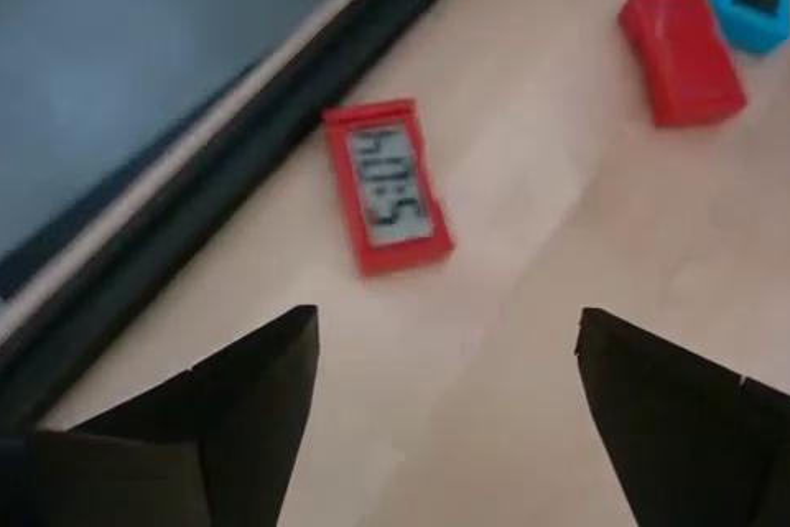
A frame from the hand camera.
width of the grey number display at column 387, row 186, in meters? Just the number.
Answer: 0.020
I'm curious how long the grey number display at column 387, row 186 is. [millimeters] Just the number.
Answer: 44
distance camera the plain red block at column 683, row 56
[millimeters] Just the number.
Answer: 222
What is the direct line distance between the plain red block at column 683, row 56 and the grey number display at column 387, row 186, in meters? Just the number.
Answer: 0.140
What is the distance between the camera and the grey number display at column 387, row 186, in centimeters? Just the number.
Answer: 19.3
